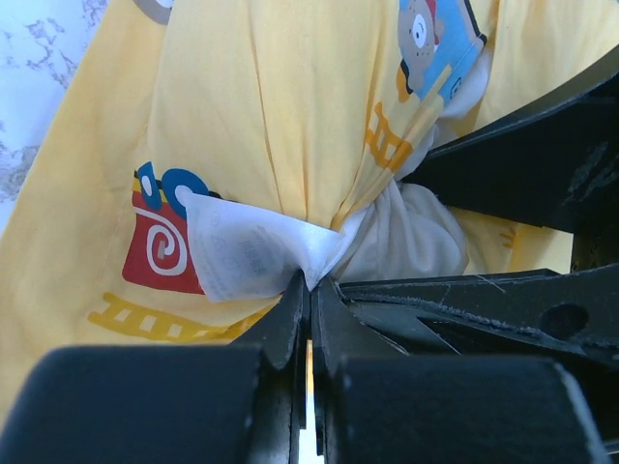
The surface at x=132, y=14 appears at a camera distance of 16.0 centimetres.
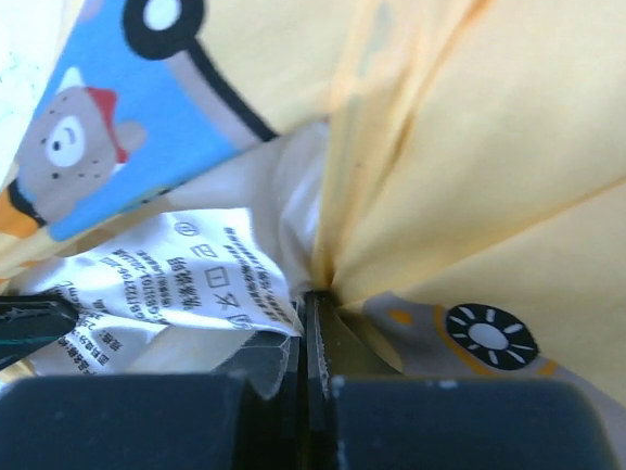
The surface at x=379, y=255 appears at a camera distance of 10.7 centimetres.
